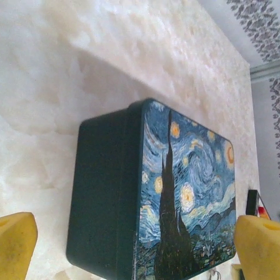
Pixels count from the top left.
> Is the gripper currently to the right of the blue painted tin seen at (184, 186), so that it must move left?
No
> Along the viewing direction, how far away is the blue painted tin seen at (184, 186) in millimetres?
About 182 mm
